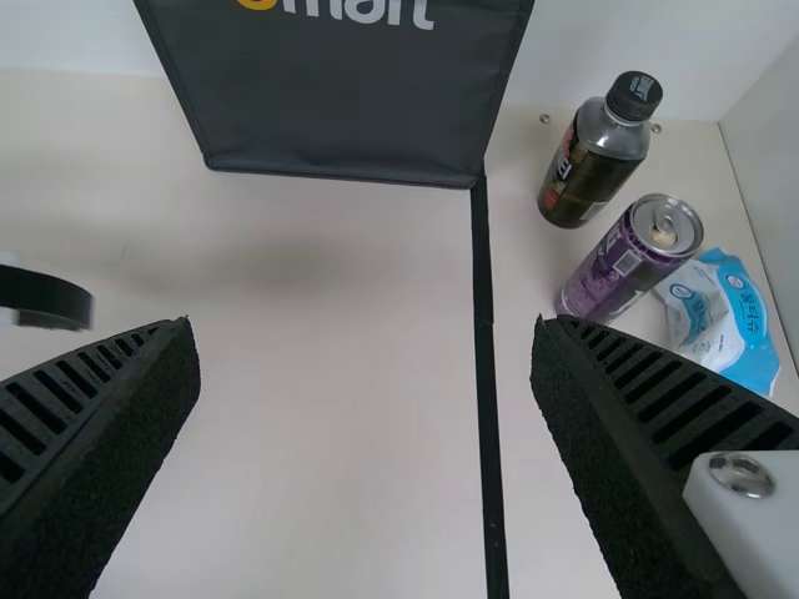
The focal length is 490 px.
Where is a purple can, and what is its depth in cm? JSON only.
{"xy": [624, 263], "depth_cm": 37.1}
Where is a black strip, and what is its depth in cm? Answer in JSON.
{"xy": [485, 312], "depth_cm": 48.1}
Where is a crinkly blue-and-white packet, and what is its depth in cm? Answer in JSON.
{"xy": [724, 320], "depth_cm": 41.6}
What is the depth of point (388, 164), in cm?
52.4
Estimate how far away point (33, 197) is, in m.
0.499
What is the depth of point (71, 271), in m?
0.468
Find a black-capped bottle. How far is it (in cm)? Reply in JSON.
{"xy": [597, 156], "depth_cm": 43.0}
